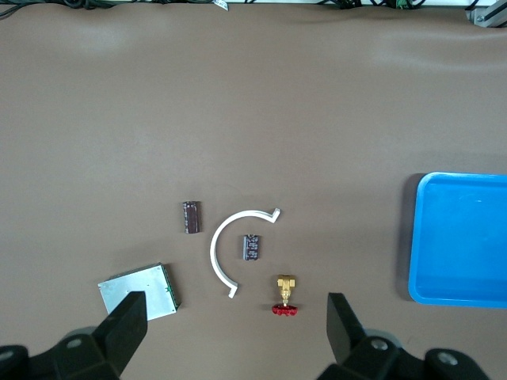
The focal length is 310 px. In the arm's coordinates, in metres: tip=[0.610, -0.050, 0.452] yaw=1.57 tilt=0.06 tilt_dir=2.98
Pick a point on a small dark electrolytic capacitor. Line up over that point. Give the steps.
Small dark electrolytic capacitor: pixel (191, 207)
Going straight down, the gripper lands at: (249, 217)
Gap right in the image ≈ -0.111 m
Gap up in the image ≈ 0.025 m
Image right, in the arm's axes = (cos(yaw), sin(yaw)) = (cos(1.57), sin(1.57)) = (0.001, 1.000)
Image up, in the arm's axes = (-sin(yaw), cos(yaw)) = (-1.000, 0.001)
Move = gap right × image right + gap up × image up = -0.111 × (0.001, 1.000) + 0.025 × (-1.000, 0.001) = (-0.025, -0.111) m
New position = tip + move = (0.610, -0.050) + (-0.025, -0.111) = (0.585, -0.161) m
Distance to move = √((-0.025)² + (-0.111)²) = 0.114 m
Lined up before the move (within 0.02 m)? 0.114 ≥ 0.02, so no
